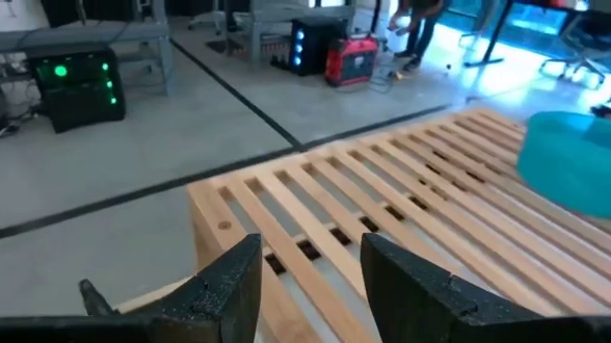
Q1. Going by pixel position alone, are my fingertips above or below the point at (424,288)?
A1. Above.

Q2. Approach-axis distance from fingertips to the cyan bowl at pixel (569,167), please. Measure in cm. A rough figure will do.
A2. 17 centimeters.

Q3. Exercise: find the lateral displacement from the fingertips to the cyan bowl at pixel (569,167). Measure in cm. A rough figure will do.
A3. 23 centimeters right.

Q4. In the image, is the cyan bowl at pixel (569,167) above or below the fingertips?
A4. Above.

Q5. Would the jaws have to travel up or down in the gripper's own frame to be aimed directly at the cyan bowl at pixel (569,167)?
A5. Down.

